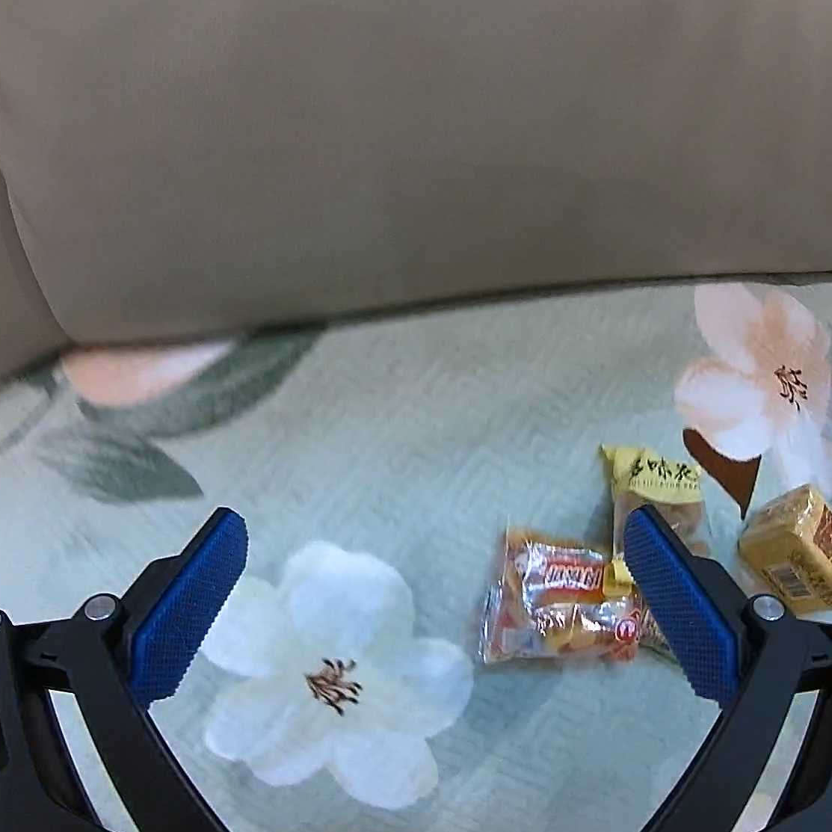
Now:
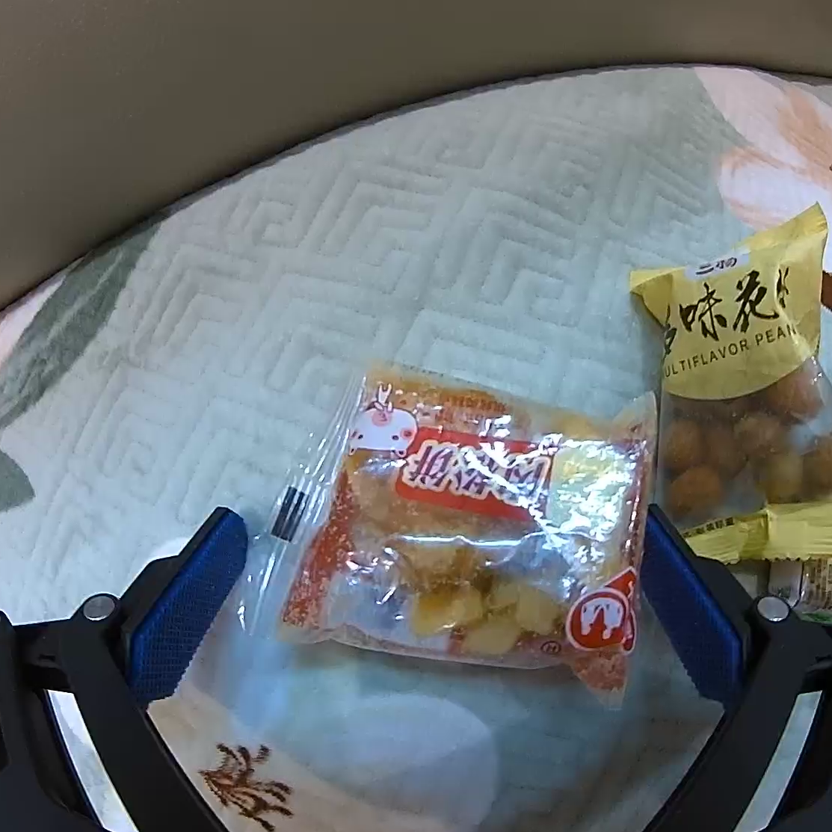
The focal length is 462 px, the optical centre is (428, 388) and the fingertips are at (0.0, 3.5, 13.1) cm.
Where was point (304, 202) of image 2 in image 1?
[422, 356]
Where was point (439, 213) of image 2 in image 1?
[500, 389]
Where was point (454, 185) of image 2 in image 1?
[512, 372]
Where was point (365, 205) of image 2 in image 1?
[458, 371]
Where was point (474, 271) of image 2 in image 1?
[512, 429]
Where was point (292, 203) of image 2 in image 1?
[414, 355]
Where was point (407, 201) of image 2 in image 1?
[483, 375]
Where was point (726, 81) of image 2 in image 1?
[714, 300]
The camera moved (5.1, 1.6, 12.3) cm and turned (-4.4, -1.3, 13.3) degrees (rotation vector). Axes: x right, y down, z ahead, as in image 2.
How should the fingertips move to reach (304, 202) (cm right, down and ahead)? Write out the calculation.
In image 1: (422, 356)
Lens distortion: too large to triangulate
Depth by eye ≈ 12.2 cm
Right of the camera ≈ -3.6 cm
Down from the camera ≈ -5.4 cm
Offset = (right, down, depth) - fingertips = (-3.6, -5.4, 12.2) - (0.0, 3.5, 13.1) = (-3.6, -8.9, -0.9) cm
Between the fingers? no
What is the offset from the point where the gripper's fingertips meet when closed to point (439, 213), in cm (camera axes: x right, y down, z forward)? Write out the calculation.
In image 1: (500, 389)
Lens distortion: small
Without the rotation = (500, 389) rotated by (4.4, 1.3, -13.3) degrees = (505, 336)
Disparity in y = 336 - 213 = 123 px
Pixels from centre = 336 - 388 = -52 px
Depth = (focal length * move down - pixels from centre * move ahead) / disparity = (462 * 1.6 - (-52) * 12.3) / 123 = (739.2 - (-639.6)) / 123 = 1378.8 / 123 = 11.2 cm
Right of the camera ≈ 0.3 cm
Down from the camera ≈ -4.5 cm
Offset = (right, down, depth) - fingertips = (0.3, -4.5, 11.2) - (0.0, 3.5, 13.1) = (0.3, -8.0, -1.9) cm
Between the fingers? no
